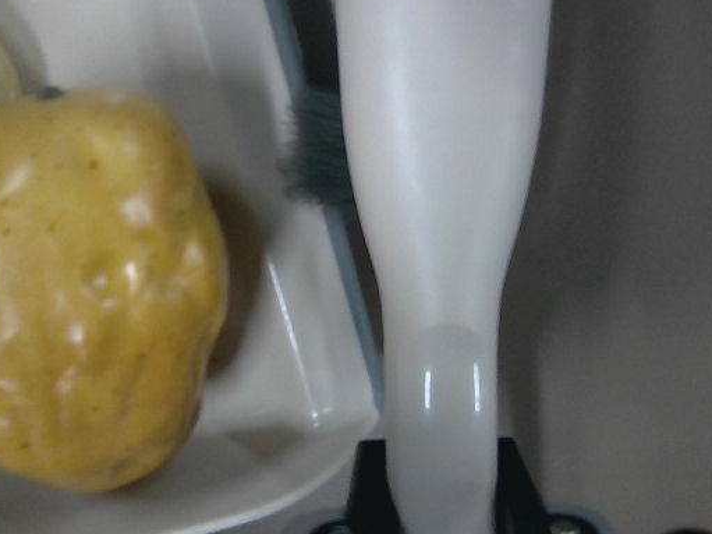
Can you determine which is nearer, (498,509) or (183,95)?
(498,509)

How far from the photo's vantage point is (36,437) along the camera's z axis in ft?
0.536

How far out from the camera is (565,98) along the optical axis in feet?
0.604

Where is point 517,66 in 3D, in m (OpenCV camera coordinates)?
(0.030, -0.037, 0.117)

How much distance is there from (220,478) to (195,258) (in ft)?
0.268

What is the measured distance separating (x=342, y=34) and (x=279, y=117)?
62mm

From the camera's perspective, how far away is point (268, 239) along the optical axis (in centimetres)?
19.5

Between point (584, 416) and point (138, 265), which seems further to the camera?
point (584, 416)

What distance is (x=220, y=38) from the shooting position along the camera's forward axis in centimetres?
18.0

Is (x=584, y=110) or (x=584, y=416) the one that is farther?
(x=584, y=416)

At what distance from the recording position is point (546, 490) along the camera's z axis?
21.5cm

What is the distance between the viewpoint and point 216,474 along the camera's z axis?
209 mm

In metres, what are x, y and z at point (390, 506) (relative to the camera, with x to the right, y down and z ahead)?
(0.007, 0.049, 0.133)

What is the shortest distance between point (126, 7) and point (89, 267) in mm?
77

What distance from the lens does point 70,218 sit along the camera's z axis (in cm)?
15.3

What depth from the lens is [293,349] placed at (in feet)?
0.669

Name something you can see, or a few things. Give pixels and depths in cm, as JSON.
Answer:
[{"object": "white plastic brush handle", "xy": [447, 190], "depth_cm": 12.1}]

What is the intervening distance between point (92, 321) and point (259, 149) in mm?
65
